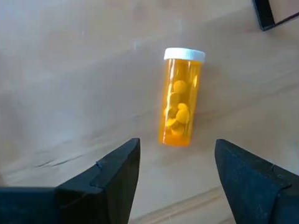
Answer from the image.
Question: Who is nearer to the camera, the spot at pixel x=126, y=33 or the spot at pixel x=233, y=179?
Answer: The spot at pixel x=233, y=179.

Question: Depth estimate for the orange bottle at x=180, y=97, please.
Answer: 5.5 inches.

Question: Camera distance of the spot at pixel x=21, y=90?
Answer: 5.9 inches.

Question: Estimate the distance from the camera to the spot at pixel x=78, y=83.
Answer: 5.9 inches.

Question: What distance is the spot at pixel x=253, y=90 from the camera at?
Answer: 6.0 inches.

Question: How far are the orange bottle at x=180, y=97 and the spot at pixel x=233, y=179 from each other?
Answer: 2.8 inches.

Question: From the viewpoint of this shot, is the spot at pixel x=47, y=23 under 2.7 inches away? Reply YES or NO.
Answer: NO.

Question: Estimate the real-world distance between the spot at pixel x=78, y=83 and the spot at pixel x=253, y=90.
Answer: 5.2 inches.

